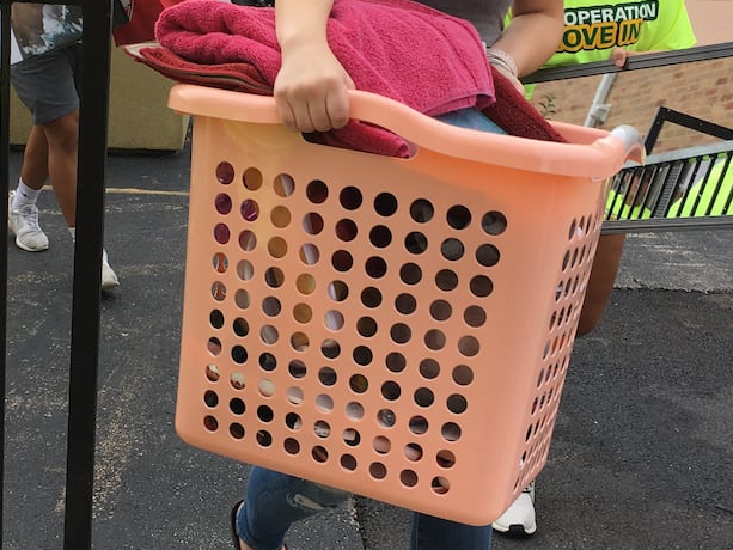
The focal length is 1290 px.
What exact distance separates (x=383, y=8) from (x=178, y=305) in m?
2.97

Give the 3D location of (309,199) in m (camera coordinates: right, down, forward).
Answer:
(-0.08, -0.10, 1.74)

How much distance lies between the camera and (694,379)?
4.44 metres

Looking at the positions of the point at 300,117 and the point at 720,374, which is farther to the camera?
the point at 720,374

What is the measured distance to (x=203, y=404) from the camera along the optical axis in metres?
1.93

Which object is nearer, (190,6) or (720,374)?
(190,6)

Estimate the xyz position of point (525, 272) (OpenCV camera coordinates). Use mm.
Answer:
(204, -5, 1693)

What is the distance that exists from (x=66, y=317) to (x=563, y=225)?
10.3 feet

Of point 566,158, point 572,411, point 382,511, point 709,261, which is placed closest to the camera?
point 566,158

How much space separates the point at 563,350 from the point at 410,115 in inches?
21.5

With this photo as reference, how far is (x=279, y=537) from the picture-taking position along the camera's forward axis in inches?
95.8

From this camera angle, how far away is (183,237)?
5.50 m

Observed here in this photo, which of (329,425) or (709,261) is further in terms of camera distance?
(709,261)

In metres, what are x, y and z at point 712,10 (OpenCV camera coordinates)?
(3.40, -2.62, 12.86)

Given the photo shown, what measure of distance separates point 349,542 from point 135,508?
553 mm

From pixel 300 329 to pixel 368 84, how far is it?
1.16 ft

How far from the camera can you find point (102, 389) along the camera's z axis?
3982 mm

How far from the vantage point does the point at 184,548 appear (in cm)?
316

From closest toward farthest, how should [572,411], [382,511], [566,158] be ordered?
1. [566,158]
2. [382,511]
3. [572,411]

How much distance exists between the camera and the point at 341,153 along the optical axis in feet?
5.58

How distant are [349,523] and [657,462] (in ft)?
3.26

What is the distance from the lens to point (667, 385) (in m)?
4.37

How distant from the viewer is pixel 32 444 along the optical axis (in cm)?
360
